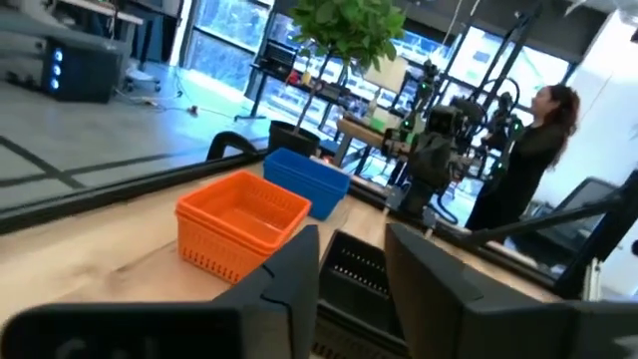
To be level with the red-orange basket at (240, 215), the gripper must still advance 31.7 centimeters.
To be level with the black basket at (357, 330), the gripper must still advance 11.5 centimeters.
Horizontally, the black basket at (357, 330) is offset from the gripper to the right.
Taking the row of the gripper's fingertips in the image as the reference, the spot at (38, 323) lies below it.
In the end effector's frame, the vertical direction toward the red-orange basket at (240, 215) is down.
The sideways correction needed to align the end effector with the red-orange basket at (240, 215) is 12.6 centimeters to the left.
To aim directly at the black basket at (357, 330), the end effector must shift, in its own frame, down.
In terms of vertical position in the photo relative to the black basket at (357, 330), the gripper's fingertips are further up.
